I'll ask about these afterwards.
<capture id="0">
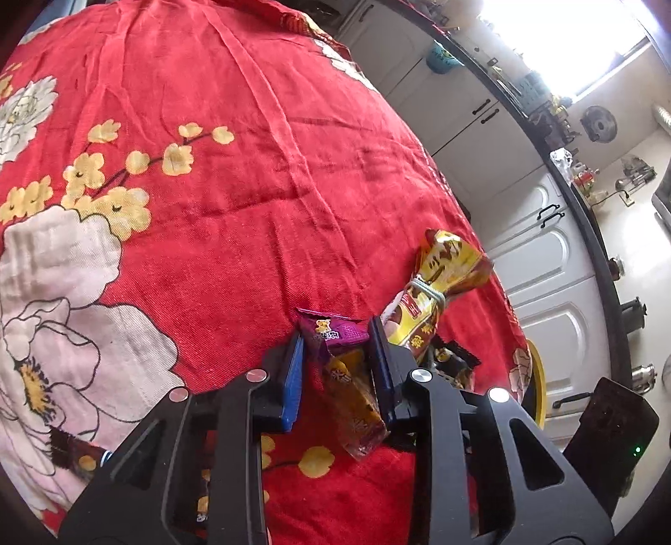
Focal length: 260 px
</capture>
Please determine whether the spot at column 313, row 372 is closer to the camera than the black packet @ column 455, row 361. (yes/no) Yes.
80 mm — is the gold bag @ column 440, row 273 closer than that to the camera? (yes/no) No.
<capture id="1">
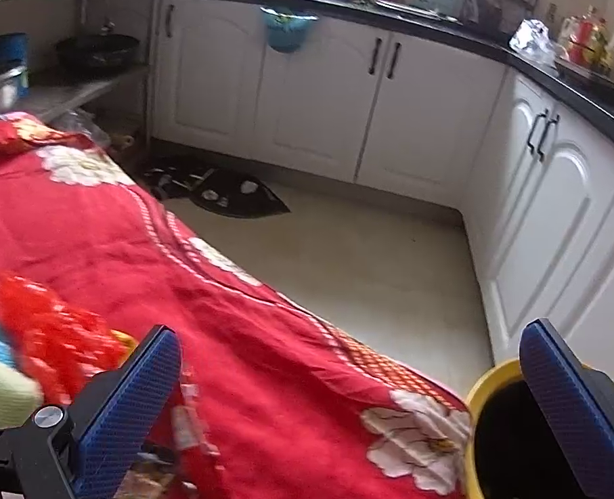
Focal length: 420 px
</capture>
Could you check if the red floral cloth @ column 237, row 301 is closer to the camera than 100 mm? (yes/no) No.
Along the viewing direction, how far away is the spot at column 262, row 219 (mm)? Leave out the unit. 1454
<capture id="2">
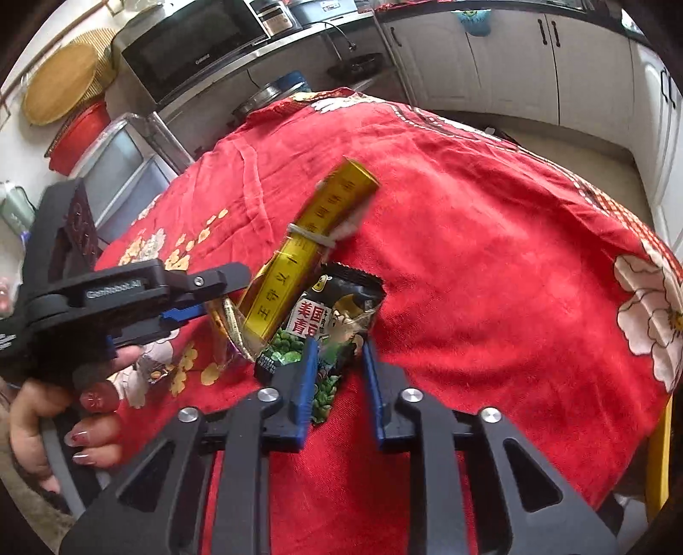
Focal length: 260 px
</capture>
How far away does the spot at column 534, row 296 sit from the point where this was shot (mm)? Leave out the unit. 94
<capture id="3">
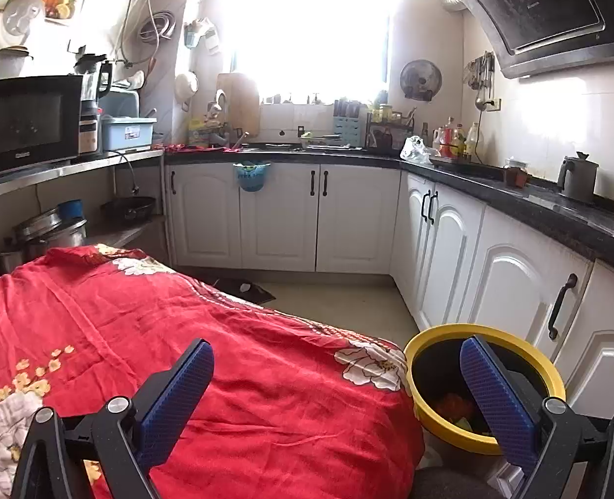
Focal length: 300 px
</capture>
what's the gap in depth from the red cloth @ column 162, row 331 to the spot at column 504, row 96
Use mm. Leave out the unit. 920
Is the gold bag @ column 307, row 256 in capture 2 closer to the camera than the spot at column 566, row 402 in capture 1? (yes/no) No.
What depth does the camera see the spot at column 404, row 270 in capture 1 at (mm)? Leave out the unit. 1345
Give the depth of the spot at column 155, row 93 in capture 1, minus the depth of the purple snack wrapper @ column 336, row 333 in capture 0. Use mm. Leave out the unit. 1374
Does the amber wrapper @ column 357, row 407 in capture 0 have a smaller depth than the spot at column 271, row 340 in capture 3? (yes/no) Yes.
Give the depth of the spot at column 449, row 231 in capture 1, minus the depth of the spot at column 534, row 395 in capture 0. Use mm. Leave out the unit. 1169
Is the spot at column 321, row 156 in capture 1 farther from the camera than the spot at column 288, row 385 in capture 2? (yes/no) Yes.
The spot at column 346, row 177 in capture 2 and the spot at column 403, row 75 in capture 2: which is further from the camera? spot at column 403, row 75 in capture 2
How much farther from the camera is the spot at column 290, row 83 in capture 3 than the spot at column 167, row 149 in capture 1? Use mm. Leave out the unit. 286
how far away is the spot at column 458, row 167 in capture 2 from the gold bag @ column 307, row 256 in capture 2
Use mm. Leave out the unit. 129
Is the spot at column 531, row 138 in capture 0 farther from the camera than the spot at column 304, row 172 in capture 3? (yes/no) No.
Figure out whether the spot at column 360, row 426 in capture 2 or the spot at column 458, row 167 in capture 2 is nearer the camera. spot at column 360, row 426 in capture 2
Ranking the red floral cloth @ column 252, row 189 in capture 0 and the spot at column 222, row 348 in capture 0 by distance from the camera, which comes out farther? red floral cloth @ column 252, row 189 in capture 0
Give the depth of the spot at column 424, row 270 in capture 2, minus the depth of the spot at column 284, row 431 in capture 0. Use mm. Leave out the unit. 62
